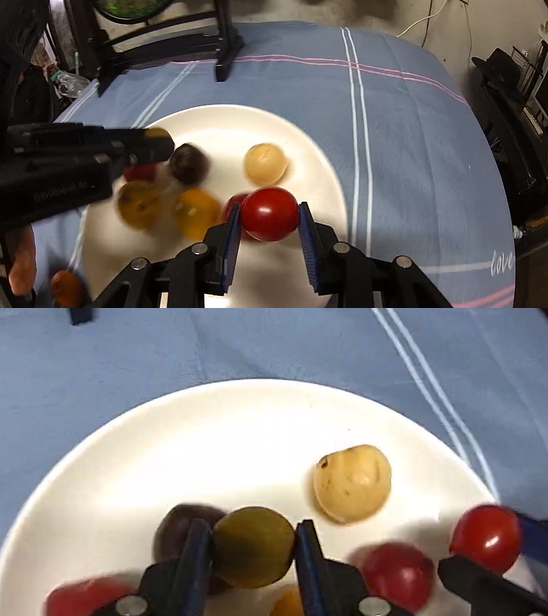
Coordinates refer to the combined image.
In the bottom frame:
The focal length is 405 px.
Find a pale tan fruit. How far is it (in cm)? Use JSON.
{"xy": [353, 484], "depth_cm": 18.1}
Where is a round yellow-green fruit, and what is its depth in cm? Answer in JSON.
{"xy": [254, 547], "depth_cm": 11.4}
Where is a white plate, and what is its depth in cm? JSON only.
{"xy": [238, 419], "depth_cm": 20.4}
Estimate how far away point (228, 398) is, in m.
0.20
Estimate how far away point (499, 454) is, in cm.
23.5
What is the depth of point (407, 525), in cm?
20.3
